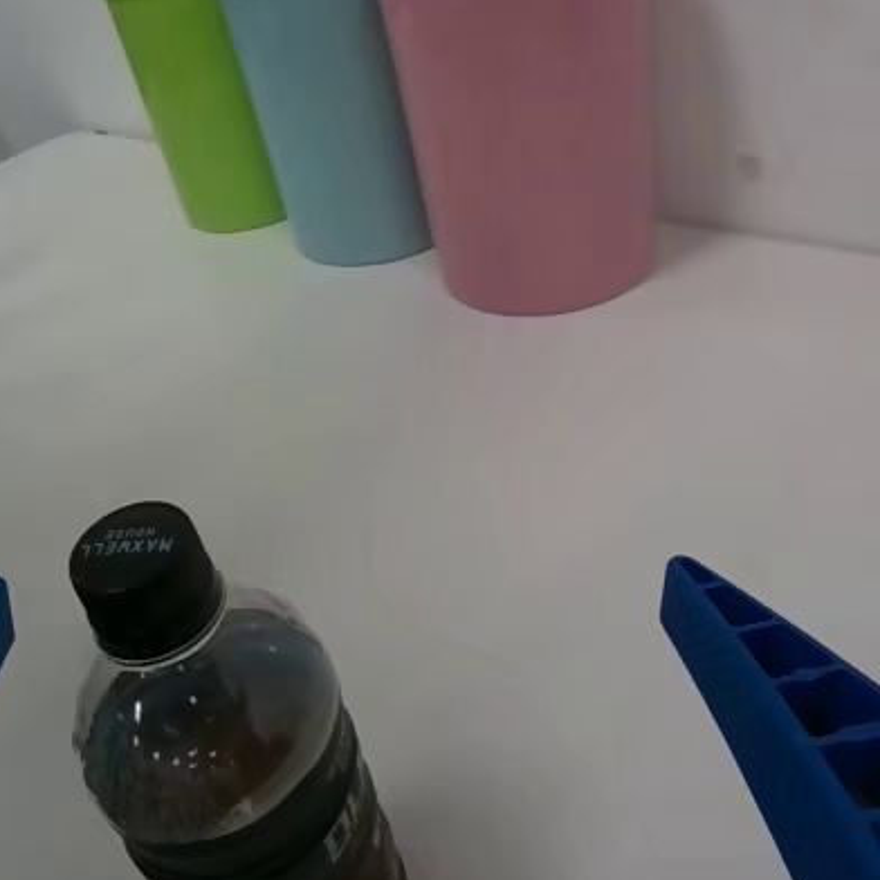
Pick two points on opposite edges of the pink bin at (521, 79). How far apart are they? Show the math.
Actual size ≈ 14.4 cm
Opposite edges: (413, 142), (647, 87)
Apparent size = sqrt((647 - 413)^2 + (142 - 87)^2) = 240 px
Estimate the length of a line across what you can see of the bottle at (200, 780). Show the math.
Actual size ≈ 6.5 cm
Opposite edges: (106, 814), (351, 727)
Apparent size = sqrt((351 - 106)^2 + (814 - 727)^2) = 260 px
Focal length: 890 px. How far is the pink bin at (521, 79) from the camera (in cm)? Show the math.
Depth = focal length * actual size / apparent size = 890 * 14.4 / 240 = 53.4 cm
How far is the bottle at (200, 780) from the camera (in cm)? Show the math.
Depth = focal length * actual size / apparent size = 890 * 6.5 / 260 = 22.2 cm
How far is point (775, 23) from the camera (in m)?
0.52
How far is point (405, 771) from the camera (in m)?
0.33
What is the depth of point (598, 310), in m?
0.57
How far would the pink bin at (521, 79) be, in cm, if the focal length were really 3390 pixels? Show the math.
Depth = focal length * actual size / apparent size = 3390 * 14.4 / 240 = 203.4 cm
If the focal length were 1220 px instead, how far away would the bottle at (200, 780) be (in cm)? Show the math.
Depth = focal length * actual size / apparent size = 1220 * 6.5 / 260 = 30.5 cm
